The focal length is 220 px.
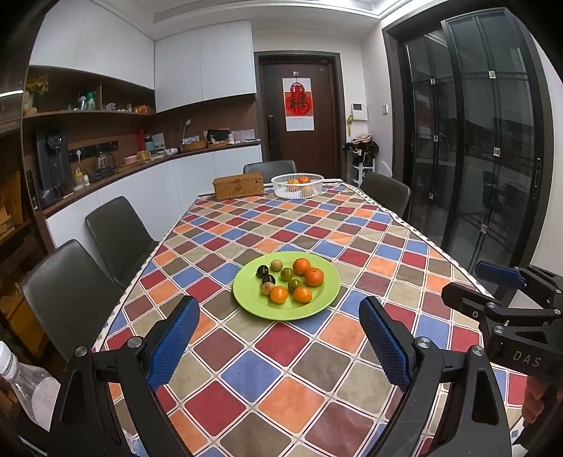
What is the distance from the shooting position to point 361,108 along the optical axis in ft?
6.696

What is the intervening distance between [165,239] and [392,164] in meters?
2.010

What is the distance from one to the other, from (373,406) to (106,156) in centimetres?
194.6

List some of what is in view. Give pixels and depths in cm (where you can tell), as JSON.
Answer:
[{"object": "wicker box", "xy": [238, 187], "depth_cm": 106.0}, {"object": "green plate", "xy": [260, 306], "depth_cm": 38.7}, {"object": "plastic bottle", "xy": [25, 390]}, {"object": "white basket", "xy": [297, 185], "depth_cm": 92.3}]

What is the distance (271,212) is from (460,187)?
133.4 cm

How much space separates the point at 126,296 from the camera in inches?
16.98

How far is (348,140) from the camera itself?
87.43 inches

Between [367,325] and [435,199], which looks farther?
[435,199]

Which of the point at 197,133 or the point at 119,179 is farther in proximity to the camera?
the point at 197,133

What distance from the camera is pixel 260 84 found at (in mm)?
1945

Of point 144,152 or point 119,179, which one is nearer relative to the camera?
point 119,179

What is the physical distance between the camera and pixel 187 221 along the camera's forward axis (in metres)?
0.856

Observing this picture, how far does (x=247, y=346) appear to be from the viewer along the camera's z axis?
0.320m

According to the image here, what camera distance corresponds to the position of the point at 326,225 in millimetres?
706

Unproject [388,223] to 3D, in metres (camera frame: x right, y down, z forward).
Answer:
(0.384, -0.054, 0.693)

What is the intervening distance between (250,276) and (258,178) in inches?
27.79

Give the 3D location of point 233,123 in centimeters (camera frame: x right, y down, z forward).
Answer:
(-48.0, -122.9, 203.1)

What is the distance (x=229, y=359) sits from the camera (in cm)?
29.8
